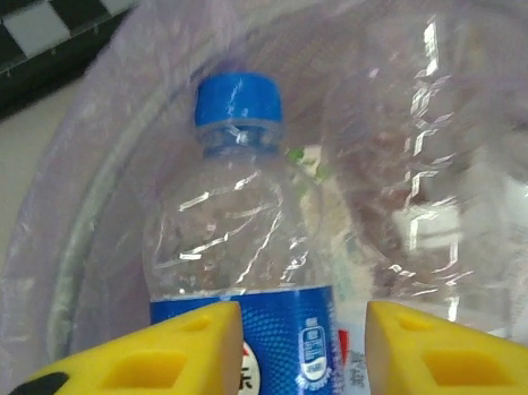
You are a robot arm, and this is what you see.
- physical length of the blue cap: 2.8cm
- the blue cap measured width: 1.5cm
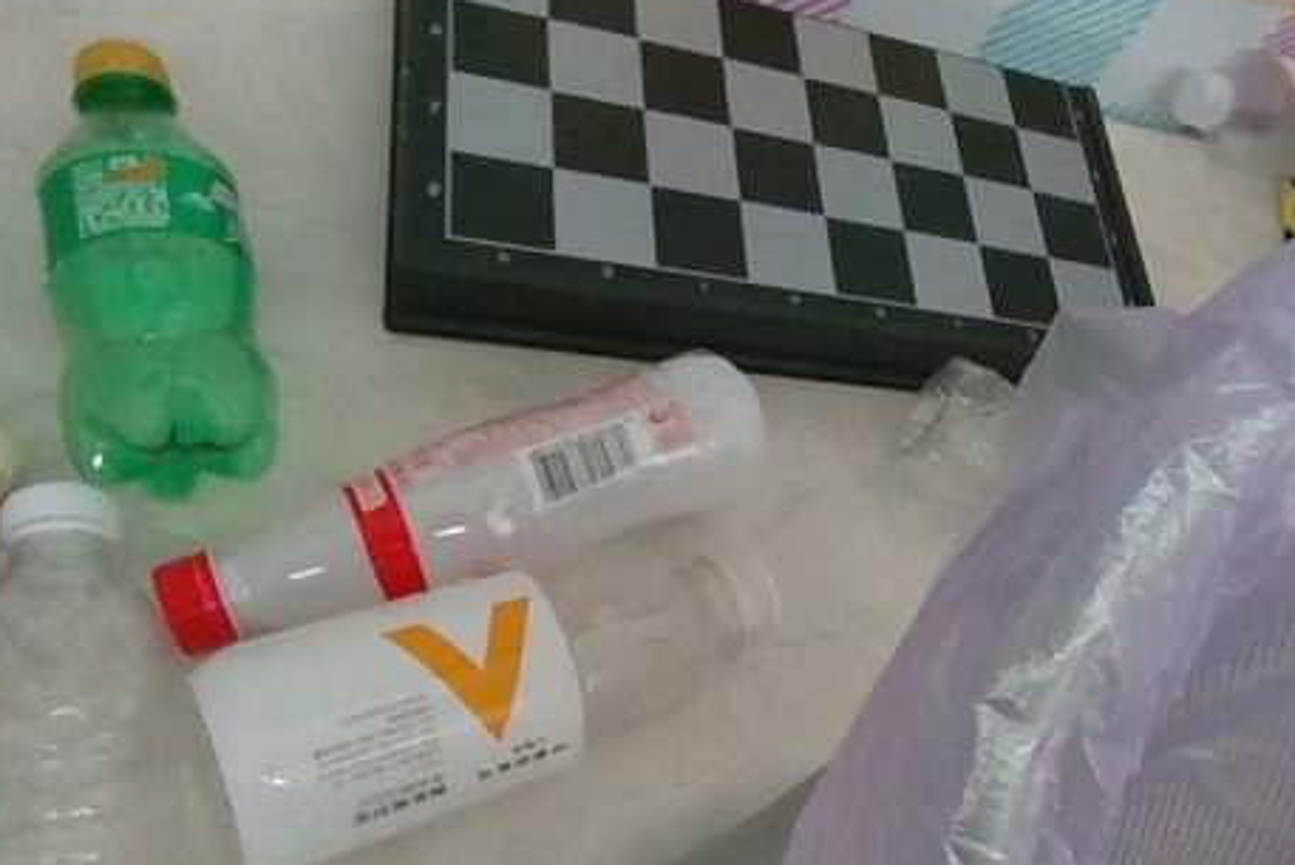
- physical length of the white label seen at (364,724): 9.7cm
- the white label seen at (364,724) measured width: 6.3cm
